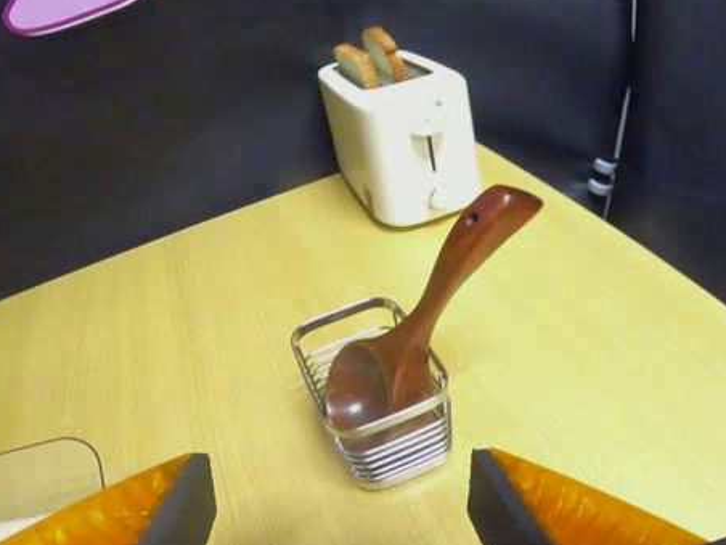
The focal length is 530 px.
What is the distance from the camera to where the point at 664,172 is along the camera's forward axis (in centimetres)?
62.3

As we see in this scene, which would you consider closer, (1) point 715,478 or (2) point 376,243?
(1) point 715,478

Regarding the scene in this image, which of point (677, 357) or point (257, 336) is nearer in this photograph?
point (677, 357)

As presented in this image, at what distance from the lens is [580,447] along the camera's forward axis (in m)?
0.314

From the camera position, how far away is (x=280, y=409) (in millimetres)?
396

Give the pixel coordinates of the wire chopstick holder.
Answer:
(375, 412)

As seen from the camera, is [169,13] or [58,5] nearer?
[58,5]

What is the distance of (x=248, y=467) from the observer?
1.153 ft

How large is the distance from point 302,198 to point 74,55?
347mm

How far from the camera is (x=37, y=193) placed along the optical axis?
0.502m

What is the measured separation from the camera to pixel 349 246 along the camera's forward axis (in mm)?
557

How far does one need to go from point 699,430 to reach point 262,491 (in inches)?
12.44

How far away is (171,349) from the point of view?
472 mm

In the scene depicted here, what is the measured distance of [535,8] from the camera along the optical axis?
0.579m

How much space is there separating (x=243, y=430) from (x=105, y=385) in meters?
0.167

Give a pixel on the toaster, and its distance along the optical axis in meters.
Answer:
[402,134], 0.482 meters

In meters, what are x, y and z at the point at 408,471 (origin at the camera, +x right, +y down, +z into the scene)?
(0.032, 0.147, 0.313)

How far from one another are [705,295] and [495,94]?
0.427 meters

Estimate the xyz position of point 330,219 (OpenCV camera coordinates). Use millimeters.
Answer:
(-38, -71, 605)
